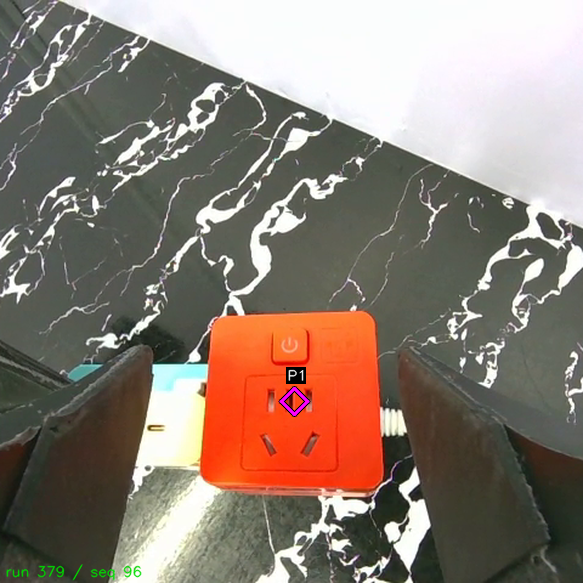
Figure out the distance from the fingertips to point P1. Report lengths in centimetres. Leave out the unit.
1.5
